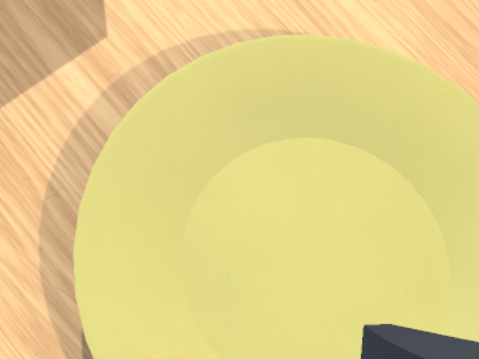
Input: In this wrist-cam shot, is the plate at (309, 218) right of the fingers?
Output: yes
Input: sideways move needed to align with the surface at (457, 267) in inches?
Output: right by 5 in
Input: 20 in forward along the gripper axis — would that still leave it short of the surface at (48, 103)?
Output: no
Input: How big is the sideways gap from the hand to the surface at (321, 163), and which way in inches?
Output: right by 3 in
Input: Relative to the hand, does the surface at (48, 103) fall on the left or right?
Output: left
